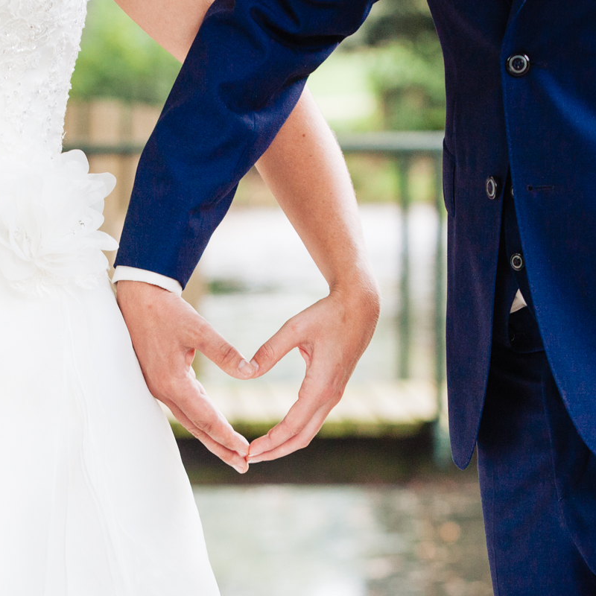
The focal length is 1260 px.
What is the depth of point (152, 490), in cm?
131.6
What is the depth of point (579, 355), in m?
1.252
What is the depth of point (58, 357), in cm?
128.2
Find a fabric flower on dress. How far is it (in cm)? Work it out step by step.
Pixel: (51, 225)
Edges: (43, 295), (60, 155)
Size in the image = sqrt((60 - 43)^2 + (295 - 155)^2) = 141 px
True size: about 14.6 cm
Distance from the camera = focal length * true size / size in the image = 1260 * 14.6 / 141 = 130.5 cm
